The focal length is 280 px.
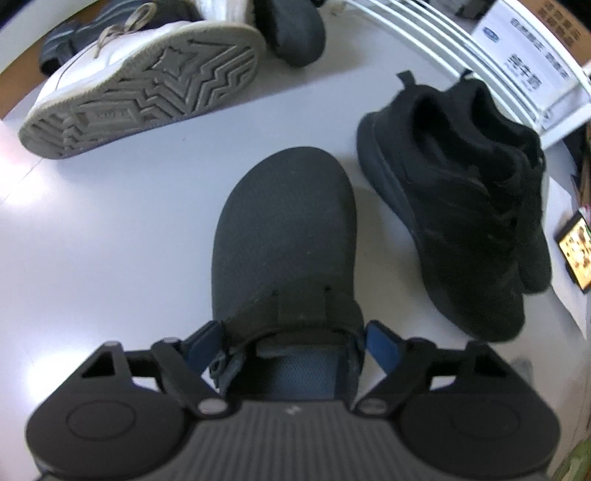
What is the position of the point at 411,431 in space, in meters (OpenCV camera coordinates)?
(0.025, 0.036, 0.046)

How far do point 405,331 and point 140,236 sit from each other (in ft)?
0.918

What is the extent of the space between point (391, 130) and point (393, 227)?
0.105 metres

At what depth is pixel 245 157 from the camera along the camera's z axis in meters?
0.263

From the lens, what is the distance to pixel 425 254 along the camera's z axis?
0.798 feet

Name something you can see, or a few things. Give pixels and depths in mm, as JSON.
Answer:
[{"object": "dark grey clog", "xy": [284, 221], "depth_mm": 170}]

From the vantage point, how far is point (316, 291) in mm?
137

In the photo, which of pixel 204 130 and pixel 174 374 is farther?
pixel 204 130

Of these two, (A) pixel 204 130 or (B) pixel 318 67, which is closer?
(A) pixel 204 130

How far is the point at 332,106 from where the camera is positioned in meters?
0.290

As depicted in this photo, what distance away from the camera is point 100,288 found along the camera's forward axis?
0.726ft

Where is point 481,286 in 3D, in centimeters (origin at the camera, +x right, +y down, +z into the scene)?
(17.5, 2.4, 21.2)

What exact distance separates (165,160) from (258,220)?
0.515 feet

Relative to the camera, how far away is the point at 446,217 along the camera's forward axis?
0.666 ft

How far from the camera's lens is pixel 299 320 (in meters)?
0.120

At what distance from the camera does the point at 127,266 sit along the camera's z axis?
229mm

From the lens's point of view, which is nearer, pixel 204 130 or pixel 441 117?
pixel 441 117

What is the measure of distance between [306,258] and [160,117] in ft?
0.766
